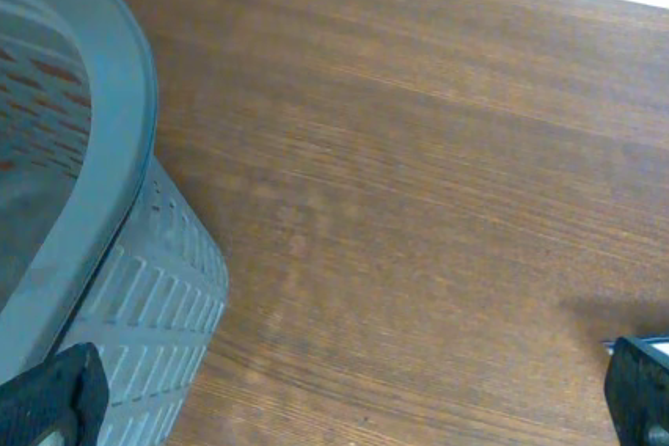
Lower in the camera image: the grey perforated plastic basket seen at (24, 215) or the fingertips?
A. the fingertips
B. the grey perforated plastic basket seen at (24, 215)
A
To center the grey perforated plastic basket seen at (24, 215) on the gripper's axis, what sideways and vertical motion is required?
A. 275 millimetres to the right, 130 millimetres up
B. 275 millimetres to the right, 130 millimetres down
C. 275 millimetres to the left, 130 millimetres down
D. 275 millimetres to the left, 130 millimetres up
C
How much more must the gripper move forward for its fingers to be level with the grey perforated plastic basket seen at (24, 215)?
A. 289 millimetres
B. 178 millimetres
A
